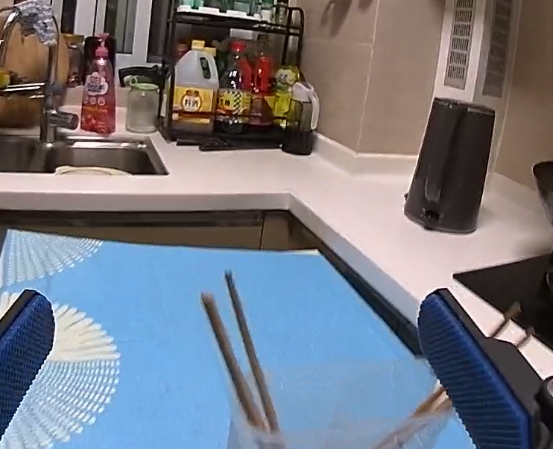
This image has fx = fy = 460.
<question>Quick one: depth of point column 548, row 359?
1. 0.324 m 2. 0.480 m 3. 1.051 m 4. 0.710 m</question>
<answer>2. 0.480 m</answer>
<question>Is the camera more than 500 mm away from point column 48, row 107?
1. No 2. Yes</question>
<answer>2. Yes</answer>
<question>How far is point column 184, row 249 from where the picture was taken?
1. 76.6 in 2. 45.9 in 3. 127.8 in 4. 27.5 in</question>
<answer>4. 27.5 in</answer>
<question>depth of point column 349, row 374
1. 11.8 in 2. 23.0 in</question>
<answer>1. 11.8 in</answer>
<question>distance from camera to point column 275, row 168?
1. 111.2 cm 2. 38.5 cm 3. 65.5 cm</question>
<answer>1. 111.2 cm</answer>
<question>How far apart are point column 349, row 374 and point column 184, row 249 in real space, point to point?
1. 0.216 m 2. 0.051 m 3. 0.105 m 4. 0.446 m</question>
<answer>4. 0.446 m</answer>
